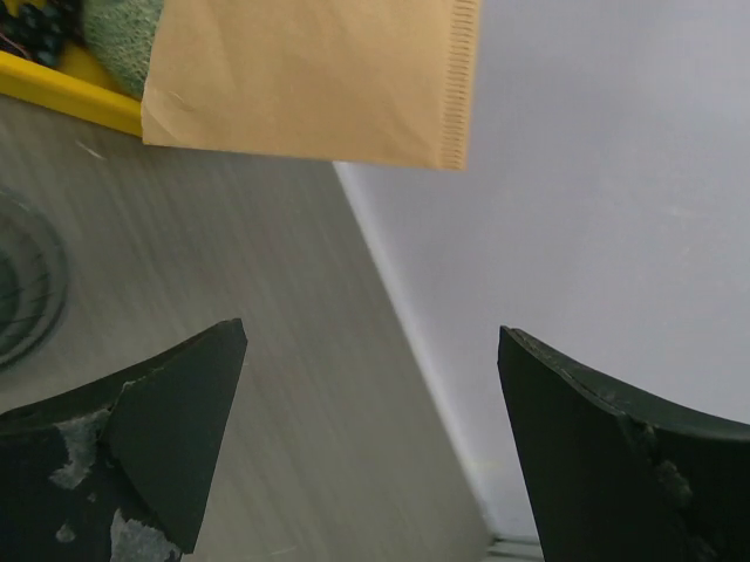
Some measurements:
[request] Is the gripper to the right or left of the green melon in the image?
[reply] right
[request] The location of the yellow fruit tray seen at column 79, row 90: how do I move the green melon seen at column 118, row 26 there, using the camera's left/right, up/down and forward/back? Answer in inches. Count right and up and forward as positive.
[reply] -1.7, -1.7, 0.8
